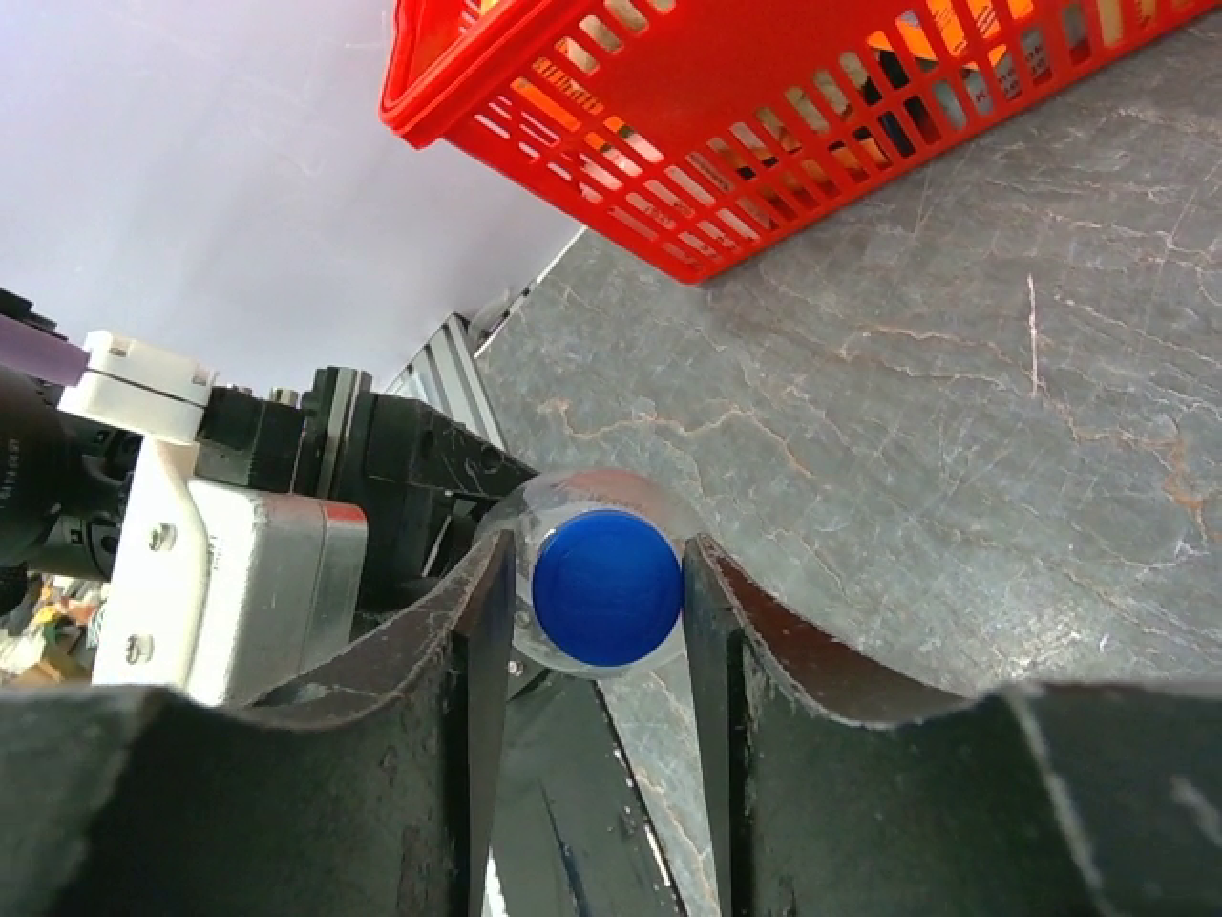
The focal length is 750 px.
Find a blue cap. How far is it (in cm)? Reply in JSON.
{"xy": [608, 577], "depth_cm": 14.5}
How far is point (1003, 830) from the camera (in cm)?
3.7
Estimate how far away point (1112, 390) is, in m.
0.332
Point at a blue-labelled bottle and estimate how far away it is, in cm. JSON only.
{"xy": [600, 533], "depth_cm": 14.4}
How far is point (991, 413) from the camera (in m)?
0.365
